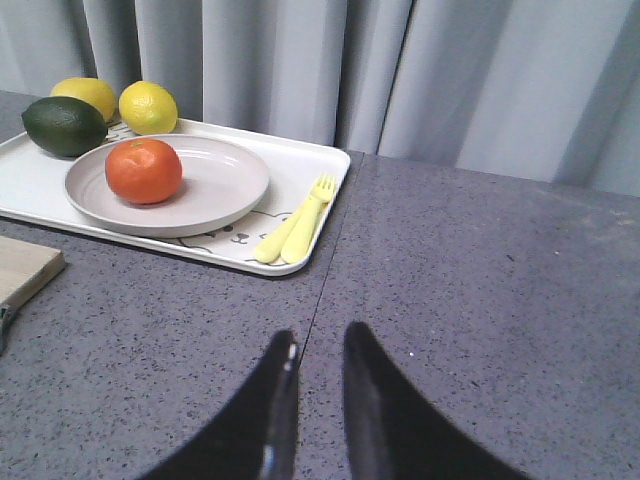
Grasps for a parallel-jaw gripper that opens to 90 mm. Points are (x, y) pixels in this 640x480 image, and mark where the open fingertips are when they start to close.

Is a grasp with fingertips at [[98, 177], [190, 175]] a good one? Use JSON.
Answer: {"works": true}

